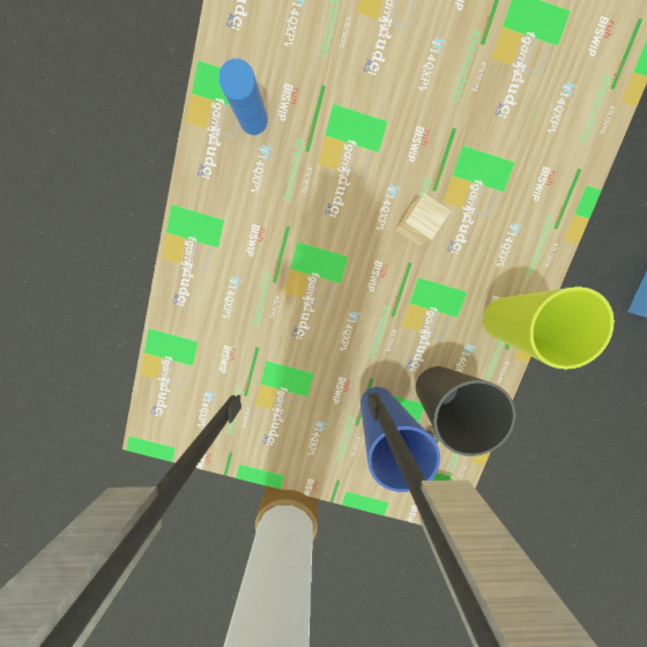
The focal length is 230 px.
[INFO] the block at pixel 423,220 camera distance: 26.2cm.
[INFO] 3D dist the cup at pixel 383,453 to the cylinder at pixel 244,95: 39.7cm.
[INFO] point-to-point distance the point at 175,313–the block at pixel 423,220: 33.0cm.
